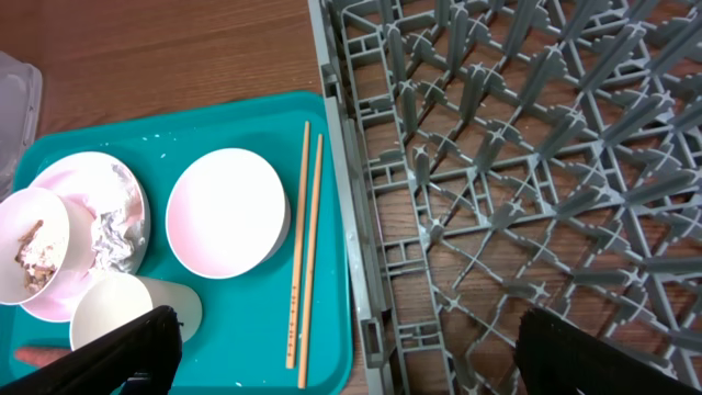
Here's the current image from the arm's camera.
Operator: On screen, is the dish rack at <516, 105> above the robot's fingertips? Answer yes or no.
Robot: yes
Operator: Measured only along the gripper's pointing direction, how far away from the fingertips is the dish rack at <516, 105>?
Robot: 0.265 m
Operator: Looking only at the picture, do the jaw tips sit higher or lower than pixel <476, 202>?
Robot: lower
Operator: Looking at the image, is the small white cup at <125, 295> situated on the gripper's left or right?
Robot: left
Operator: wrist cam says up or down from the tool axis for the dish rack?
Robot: up
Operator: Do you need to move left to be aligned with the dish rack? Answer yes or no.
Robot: no
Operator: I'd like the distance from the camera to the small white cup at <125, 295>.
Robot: 0.288 m
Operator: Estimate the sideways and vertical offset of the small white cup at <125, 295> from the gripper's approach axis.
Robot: left 0.182 m, down 0.122 m
